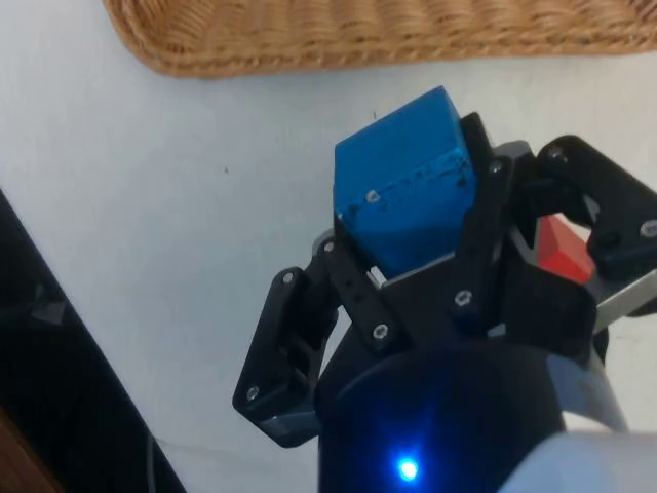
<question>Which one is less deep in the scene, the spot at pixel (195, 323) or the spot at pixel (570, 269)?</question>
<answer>The spot at pixel (570, 269)</answer>
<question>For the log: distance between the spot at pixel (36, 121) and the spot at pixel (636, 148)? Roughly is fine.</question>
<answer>Approximately 407 millimeters</answer>
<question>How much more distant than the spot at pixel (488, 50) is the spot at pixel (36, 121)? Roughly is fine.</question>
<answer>Approximately 124 millimeters</answer>
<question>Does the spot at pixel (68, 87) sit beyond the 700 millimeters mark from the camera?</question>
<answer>No</answer>
